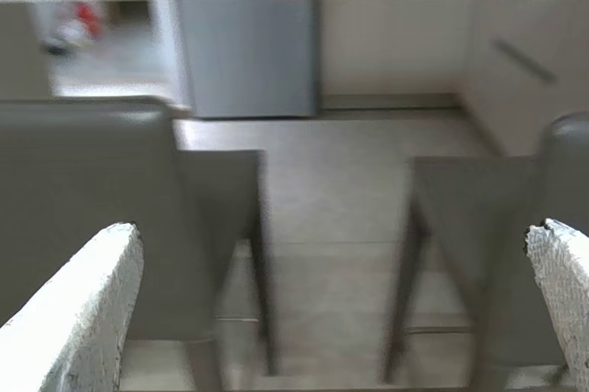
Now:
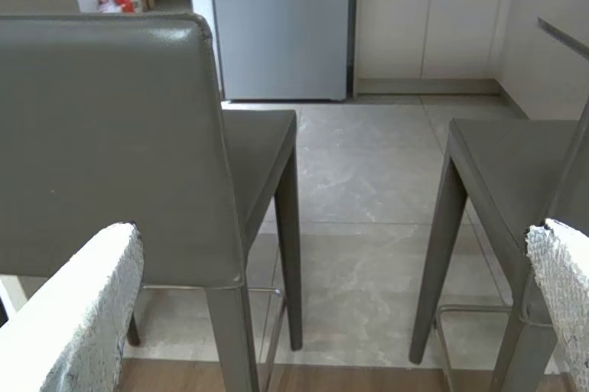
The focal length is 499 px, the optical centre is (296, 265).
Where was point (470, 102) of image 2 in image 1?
[434, 117]
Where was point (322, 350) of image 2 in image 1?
[296, 375]
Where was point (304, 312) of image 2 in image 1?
[278, 336]
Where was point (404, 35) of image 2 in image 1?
[367, 53]
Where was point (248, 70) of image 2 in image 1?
[216, 92]
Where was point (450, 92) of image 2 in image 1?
[414, 107]
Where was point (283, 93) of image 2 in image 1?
[251, 111]
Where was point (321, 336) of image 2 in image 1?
[295, 361]
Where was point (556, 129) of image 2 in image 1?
[511, 165]
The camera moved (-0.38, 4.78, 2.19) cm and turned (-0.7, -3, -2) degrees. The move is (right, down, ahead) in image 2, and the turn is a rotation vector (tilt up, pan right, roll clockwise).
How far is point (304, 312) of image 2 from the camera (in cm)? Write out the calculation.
Match in image 1: (278, 336)
Lens distortion: small
Without the rotation = (278, 336) rotated by (0.7, 3, 2) degrees = (302, 330)
Shift in y = 330 - 312 = 18 px
Pixels from centre = 330 - 265 = 65 px
Depth = (focal length × move down - pixels from centre × move ahead) / shift = (499 × 4.78 - 65 × 2.19) / 18 = (2385.22 - 142.35) / 18 = 2242.87 / 18 = 124.6 cm
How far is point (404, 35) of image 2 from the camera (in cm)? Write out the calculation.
Match in image 1: (367, 53)
Lens distortion: small
Without the rotation = (367, 53) rotated by (0.7, 3, 2) degrees = (402, 47)
Shift in y = 47 - 35 = 12 px
Pixels from centre = 47 - 265 = -218 px
Depth = (focal length × move down - pixels from centre × move ahead) / shift = (499 × 4.78 - (-218) × 2.19) / 12 = (2385.22 - (-477.42)) / 12 = 2862.64 / 12 = 238.6 cm
